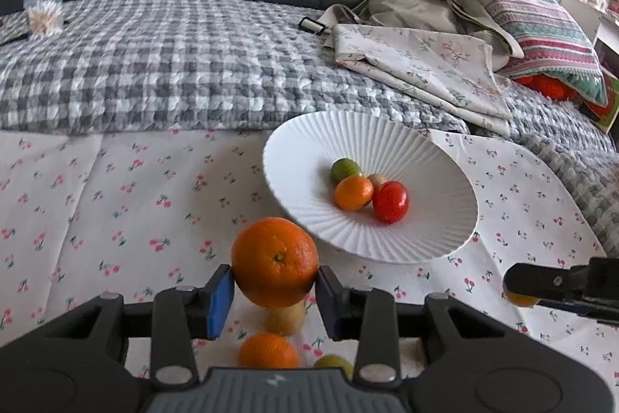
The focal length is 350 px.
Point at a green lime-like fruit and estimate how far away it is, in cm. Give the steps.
Position in the image: (345, 170)
Opposite edges: (330, 176), (356, 163)
Span in the image = √((356 - 330)² + (176 - 163)²) = 29 px
Real span ≈ 3.0 cm
Distance = focal length × real span / span in the image = 350 × 3.0 / 29 = 36.2 cm
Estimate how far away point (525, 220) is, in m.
0.34
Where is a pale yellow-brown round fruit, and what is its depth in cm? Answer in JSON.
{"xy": [285, 317], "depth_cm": 22.2}
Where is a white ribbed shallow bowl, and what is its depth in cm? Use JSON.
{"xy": [420, 158], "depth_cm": 36.7}
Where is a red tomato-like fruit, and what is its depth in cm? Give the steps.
Position in the image: (390, 201)
Opposite edges: (390, 180), (390, 224)
Span in the image = 224 - 180 = 44 px
Real span ≈ 4.0 cm
Distance = focal length × real span / span in the image = 350 × 4.0 / 44 = 31.8 cm
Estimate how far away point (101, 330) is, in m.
0.07
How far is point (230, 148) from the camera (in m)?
0.37
